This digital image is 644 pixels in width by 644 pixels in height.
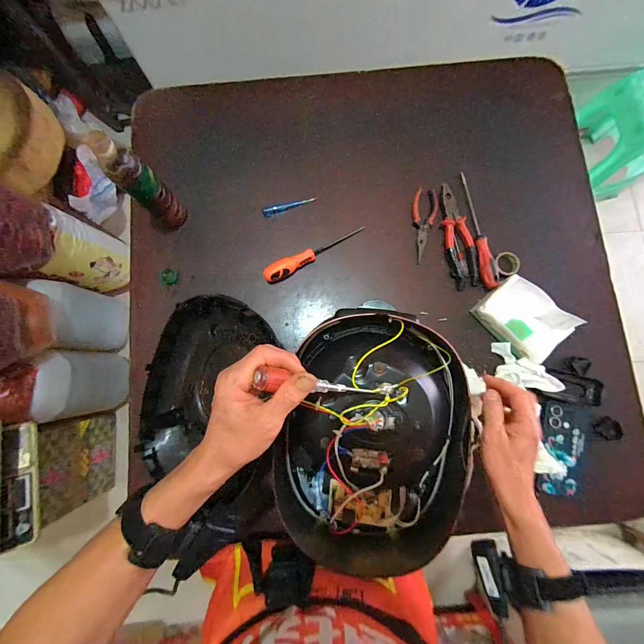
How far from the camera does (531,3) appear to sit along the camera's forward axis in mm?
902

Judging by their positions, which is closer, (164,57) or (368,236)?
(368,236)

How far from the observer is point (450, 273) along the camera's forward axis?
24.10 inches

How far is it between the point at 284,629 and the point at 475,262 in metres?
0.624

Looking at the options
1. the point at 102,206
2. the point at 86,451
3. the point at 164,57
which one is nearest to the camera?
the point at 164,57

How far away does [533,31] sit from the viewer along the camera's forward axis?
3.333ft

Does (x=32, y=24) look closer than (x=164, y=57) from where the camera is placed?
No

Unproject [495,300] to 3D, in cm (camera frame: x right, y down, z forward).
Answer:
(31.3, -3.9, 54.6)

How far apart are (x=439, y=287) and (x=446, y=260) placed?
5.8cm

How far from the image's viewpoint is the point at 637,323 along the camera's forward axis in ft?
4.435

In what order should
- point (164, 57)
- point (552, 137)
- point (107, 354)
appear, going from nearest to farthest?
1. point (552, 137)
2. point (164, 57)
3. point (107, 354)

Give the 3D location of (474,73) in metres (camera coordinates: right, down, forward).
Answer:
(0.341, -0.557, 0.681)

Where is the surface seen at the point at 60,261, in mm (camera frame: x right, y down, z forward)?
(-874, -203, 1016)

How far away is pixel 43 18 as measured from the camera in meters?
1.227

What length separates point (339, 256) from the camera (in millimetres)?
624

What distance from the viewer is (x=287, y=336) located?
1.927ft

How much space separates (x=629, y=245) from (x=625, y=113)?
534 mm

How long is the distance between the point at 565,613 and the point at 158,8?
5.094ft

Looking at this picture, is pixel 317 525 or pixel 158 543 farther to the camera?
pixel 317 525

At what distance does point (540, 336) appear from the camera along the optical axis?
1.740 feet

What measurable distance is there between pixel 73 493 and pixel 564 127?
5.834 ft

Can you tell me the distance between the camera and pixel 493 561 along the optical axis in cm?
37.0
